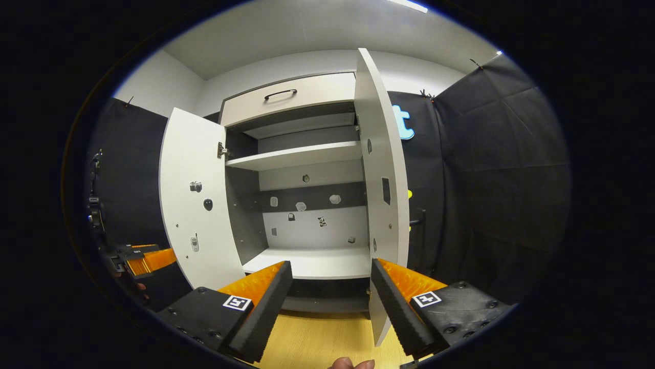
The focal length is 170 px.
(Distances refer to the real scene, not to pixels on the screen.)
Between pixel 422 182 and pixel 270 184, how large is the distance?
873mm

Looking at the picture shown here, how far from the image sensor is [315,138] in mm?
720

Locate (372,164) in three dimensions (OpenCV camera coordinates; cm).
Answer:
(8.8, -5.5, 31.6)

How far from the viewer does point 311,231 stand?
29.78 inches

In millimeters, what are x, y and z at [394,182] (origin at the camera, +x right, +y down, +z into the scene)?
(79, -8, 186)

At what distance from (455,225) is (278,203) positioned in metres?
1.050

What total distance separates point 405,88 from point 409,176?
794mm

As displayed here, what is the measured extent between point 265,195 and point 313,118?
0.465 m

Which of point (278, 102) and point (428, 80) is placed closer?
point (278, 102)

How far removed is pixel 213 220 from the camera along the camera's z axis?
0.379 metres

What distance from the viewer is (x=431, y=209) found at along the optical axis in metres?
0.897

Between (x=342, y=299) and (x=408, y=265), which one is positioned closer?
(x=342, y=299)

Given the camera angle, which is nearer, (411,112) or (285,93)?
(285,93)

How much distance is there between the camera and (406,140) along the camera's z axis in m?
0.906

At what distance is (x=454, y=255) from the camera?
0.734 metres

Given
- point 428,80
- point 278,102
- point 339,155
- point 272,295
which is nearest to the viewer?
point 272,295

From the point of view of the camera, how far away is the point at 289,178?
2.479 feet

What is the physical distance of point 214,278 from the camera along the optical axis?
31.0cm

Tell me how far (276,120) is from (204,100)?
1.309 meters

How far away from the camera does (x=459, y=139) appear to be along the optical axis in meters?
0.709

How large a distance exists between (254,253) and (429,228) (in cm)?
101.8

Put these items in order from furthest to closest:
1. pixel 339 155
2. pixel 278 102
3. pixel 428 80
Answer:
pixel 428 80
pixel 339 155
pixel 278 102

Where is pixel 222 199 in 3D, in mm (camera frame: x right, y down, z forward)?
(-333, 37, 436)
